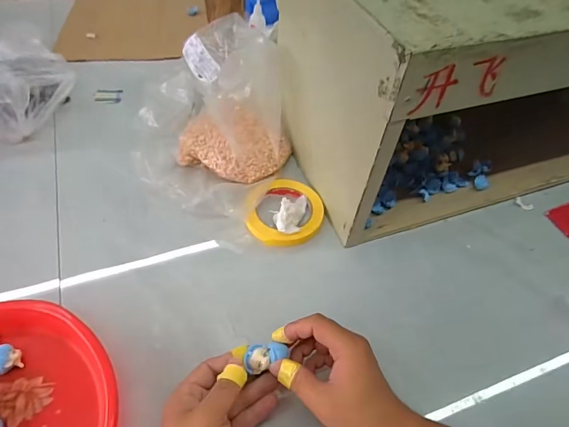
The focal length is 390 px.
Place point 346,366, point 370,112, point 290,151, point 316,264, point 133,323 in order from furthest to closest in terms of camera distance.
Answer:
point 290,151 > point 316,264 > point 133,323 > point 370,112 > point 346,366

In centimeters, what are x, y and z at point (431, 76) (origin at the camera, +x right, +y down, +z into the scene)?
(12.9, -12.1, 34.3)

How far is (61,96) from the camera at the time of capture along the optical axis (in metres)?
0.60

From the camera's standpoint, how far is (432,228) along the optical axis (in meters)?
0.56

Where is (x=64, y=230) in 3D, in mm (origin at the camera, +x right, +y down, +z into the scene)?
(-291, 22, 516)

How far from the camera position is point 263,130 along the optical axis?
0.61 meters

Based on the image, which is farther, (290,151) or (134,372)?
(290,151)

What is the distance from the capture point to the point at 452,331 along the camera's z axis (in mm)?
478

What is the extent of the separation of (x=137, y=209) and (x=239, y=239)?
15.1 centimetres

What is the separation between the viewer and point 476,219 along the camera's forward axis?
56.9 cm

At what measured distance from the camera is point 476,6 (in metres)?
0.37

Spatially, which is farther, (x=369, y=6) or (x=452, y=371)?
(x=452, y=371)

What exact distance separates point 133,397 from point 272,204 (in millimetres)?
296

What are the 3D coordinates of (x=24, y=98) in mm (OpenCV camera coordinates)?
(-386, -171, 579)

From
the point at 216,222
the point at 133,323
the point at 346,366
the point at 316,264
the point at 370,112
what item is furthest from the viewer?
the point at 216,222

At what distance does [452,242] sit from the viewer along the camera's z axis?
546mm

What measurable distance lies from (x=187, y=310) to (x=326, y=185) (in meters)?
0.25

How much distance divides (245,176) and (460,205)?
0.32 metres

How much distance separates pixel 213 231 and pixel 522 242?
1.432 ft

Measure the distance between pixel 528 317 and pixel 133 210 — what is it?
1.749 feet

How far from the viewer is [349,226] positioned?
0.50 meters

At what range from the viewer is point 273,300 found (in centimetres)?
47.7

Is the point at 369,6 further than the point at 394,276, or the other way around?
the point at 394,276
